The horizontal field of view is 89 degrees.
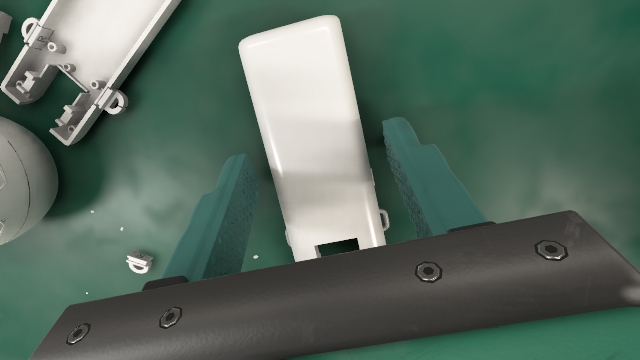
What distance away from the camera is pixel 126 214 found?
181mm

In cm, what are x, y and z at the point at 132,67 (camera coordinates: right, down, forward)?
(-9.2, -5.5, 15.9)

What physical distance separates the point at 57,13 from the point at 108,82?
4.0cm

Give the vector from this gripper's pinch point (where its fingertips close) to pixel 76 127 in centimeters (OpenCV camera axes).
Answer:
(-12.1, -1.5, 1.0)

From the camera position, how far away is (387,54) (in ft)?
0.499

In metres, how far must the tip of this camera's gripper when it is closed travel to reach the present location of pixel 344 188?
0.025

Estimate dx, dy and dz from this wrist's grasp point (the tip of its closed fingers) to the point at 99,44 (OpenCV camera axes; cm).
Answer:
(-10.8, -5.6, 0.8)

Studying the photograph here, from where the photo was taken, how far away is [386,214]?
0.152m

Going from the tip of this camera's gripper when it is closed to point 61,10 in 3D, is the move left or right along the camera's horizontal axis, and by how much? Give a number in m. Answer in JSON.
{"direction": "left", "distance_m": 0.122}

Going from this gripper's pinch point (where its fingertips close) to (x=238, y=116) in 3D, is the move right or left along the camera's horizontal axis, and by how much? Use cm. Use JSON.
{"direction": "left", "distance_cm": 4.0}

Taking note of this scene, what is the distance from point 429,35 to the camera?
14.9 cm

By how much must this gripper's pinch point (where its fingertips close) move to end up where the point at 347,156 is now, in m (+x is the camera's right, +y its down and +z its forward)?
(0.012, 0.002, -0.019)

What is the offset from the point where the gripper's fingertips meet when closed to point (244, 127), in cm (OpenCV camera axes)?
(-3.7, -1.5, 1.3)

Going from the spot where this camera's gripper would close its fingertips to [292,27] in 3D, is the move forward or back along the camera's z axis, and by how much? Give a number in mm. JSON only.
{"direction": "back", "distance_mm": 26}

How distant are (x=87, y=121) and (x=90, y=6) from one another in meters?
0.055

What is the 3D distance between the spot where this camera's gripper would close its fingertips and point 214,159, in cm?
5.7

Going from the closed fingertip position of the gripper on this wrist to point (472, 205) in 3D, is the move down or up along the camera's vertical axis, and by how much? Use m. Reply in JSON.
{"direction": "down", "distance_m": 0.018}

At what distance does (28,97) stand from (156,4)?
82 mm

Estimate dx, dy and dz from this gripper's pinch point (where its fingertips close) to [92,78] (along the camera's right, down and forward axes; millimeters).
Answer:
(-115, -40, 12)

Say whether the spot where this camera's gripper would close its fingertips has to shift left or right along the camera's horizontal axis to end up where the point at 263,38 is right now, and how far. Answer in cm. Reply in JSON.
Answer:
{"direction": "left", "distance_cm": 2.1}
